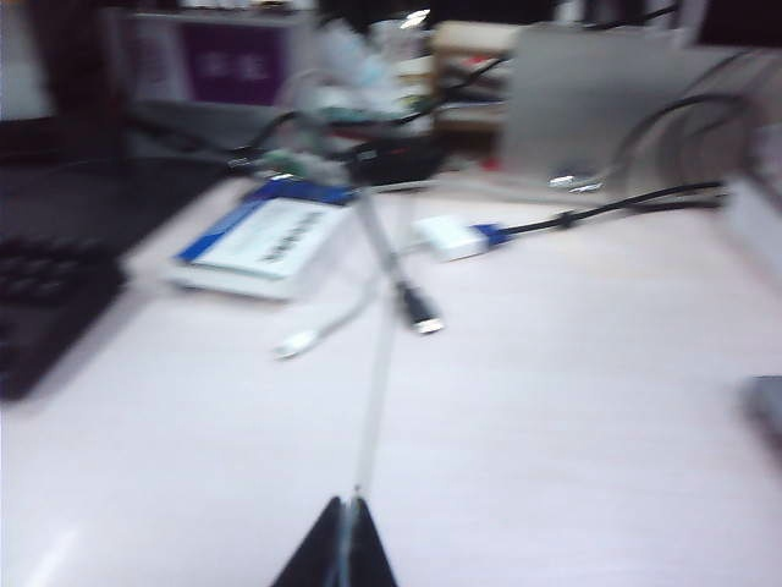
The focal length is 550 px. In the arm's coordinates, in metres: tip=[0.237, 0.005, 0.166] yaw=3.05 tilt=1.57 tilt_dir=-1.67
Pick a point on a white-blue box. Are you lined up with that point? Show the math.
White-blue box: pixel (263, 245)
Where the gripper would land, going straight down: below the image
Error right in the image ≈ -0.104 m
Error up in the image ≈ 0.345 m
Image right, in the arm's axes = (cos(yaw), sin(yaw)) = (cos(3.05), sin(3.05)) = (-0.996, 0.091)
Image up, in the arm's axes = (-sin(yaw), cos(yaw)) = (-0.091, -0.996)
Move = error right × image right + error up × image up = -0.104 × (-0.996, 0.091) + 0.345 × (-0.091, -0.996) = (0.072, -0.353) m
Goal = tip + move = (0.237, 0.005) + (0.072, -0.353) = (0.309, -0.348) m
Length of the move = √(0.072² + (-0.353)²) = 0.360 m
Lined up (within 0.02 m)? 0.360 ≥ 0.02, so no
